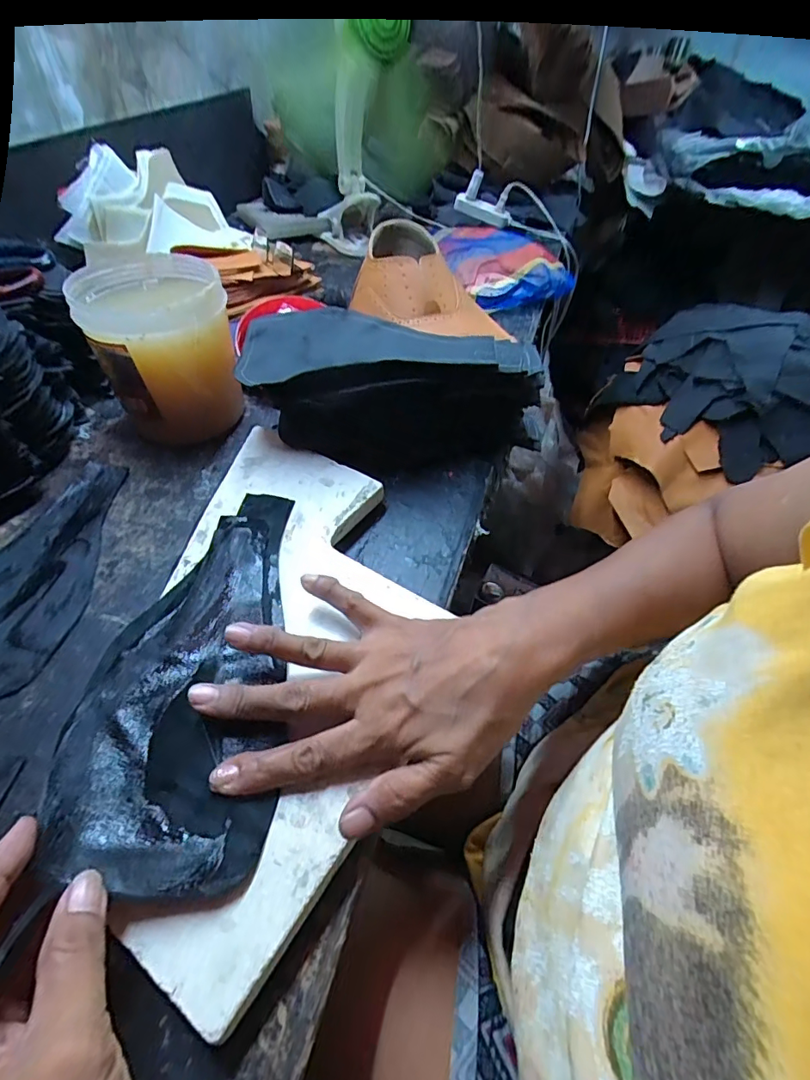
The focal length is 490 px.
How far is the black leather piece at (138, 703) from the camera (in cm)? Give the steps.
Opposite edges: (254, 496), (214, 900)
True span: about 24.1 cm
Span in the image = sqrt((254 - 214)^2 + (900 - 496)^2) = 406 px
Distance from the camera = focal length * true span / span in the image = 490 * 24.1 / 406 = 29.1 cm
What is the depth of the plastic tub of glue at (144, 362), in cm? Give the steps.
Opposite edges: (145, 254), (188, 446)
True span: about 17.9 cm
Span in the image = sqrt((188 - 145)^2 + (446 - 254)^2) = 197 px
Distance from the camera = focal length * true span / span in the image = 490 * 17.9 / 197 = 44.5 cm
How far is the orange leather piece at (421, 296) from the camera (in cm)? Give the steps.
Opposite edges: (350, 301), (513, 339)
True span: about 20.3 cm
Span in the image = sqrt((513 - 350)^2 + (339 - 301)^2) = 167 px
Distance from the camera = focal length * true span / span in the image = 490 * 20.3 / 167 = 59.6 cm
